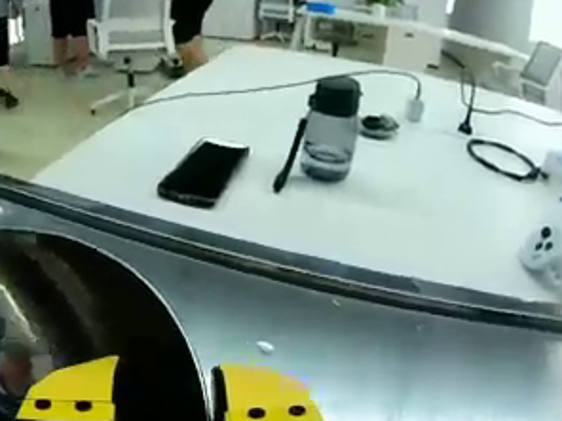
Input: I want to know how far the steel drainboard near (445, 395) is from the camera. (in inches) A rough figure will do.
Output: 9in
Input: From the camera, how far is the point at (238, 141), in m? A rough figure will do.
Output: 0.61m
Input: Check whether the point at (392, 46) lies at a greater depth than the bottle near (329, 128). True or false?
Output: true
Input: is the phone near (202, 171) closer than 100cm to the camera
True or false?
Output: true
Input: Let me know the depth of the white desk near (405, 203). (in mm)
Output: 518mm
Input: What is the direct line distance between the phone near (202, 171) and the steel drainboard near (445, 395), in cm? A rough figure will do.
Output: 39cm
